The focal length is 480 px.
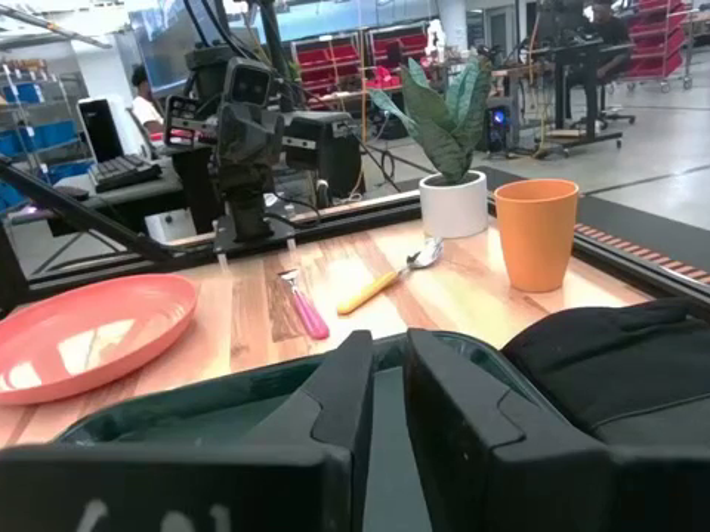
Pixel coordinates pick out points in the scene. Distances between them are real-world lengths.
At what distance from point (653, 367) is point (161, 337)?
422 mm

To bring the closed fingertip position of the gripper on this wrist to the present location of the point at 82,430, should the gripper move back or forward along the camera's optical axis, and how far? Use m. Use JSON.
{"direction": "forward", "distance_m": 0.248}

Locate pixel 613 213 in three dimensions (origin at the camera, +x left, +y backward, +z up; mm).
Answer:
(-1775, -3343, 361)

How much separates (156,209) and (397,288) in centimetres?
76.4

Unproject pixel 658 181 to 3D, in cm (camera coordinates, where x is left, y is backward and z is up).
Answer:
(-236.5, -378.1, 66.2)

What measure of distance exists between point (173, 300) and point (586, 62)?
528.6cm

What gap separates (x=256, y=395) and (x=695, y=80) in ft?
21.49

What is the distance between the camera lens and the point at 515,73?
4820mm

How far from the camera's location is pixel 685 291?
17.01 inches

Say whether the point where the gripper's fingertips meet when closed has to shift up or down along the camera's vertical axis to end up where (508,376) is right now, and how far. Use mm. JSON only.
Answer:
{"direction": "down", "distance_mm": 62}

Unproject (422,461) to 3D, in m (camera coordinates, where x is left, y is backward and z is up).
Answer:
(-0.013, -0.090, -0.037)

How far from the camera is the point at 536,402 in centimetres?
32.8

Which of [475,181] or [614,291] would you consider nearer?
[614,291]

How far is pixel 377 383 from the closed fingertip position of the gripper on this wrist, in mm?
293

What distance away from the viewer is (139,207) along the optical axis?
42.77 inches

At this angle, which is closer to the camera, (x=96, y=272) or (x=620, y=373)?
(x=620, y=373)

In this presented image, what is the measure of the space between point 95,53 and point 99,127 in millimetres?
3182

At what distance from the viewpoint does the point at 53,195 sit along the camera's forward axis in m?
0.66

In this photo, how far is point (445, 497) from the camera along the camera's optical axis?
7.7cm

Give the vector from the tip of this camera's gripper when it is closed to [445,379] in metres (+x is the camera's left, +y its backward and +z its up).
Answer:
(-0.007, 0.030, 0.001)

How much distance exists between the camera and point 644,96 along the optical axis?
543.8 centimetres

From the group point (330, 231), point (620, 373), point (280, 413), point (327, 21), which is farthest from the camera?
point (327, 21)

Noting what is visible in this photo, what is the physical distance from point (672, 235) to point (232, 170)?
118.55 inches

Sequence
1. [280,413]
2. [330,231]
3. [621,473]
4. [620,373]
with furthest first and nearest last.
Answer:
[330,231], [620,373], [280,413], [621,473]

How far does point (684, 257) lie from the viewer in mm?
2612

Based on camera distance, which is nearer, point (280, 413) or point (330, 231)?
point (280, 413)

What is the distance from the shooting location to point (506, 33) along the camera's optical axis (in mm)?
4602
